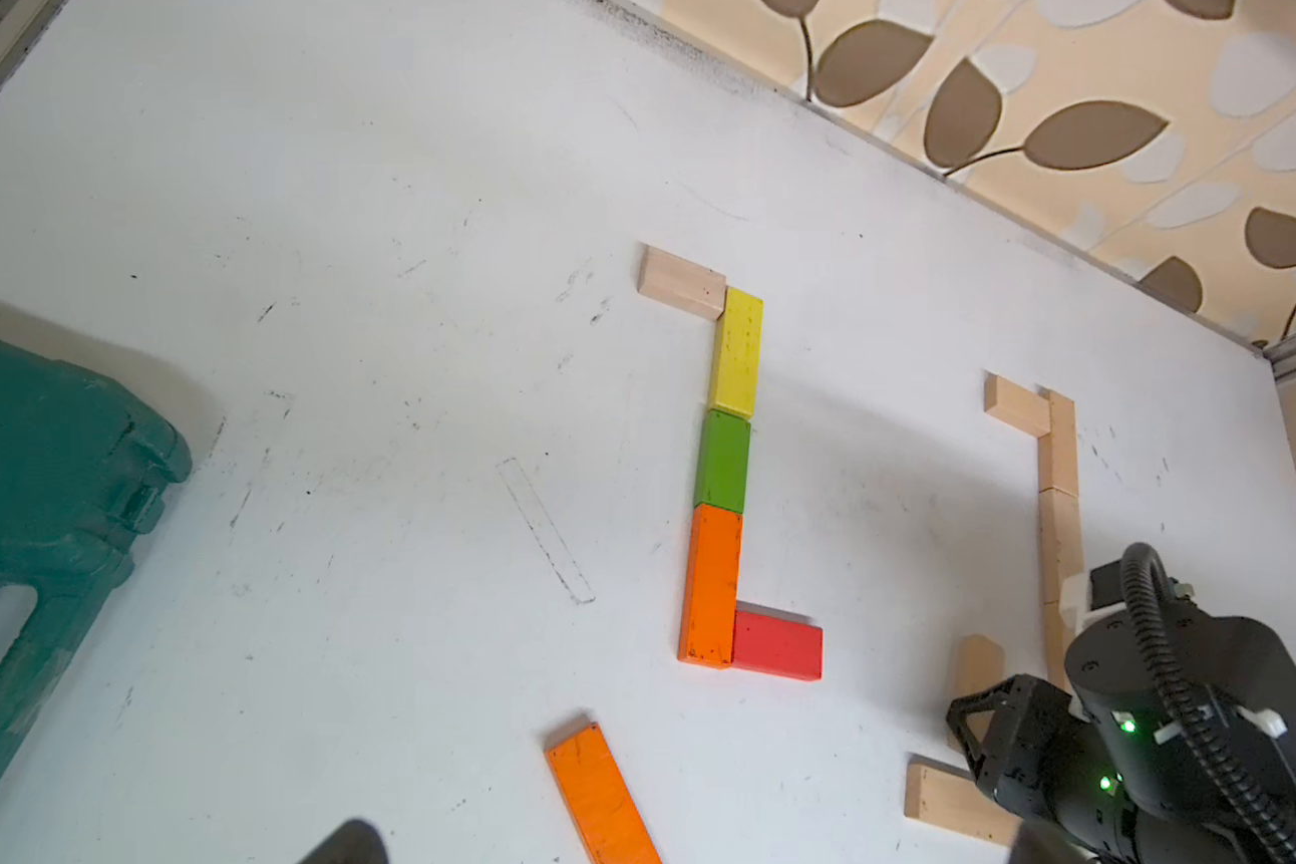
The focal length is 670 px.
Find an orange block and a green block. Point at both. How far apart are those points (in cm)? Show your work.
Orange block: pixel (625, 858), depth ≈ 33.7 cm
Green block: pixel (725, 432), depth ≈ 43.4 cm
Offset in the image plane ≈ 21.3 cm
Depth offset = 43.4 − 33.7 = 9.7 cm
Total distance = √(offset in the image plane² + depth offset²) = √(21.3² + 9.7²) = 23.4 cm
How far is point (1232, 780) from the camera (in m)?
0.214
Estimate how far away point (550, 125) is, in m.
0.469
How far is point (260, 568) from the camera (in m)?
0.317
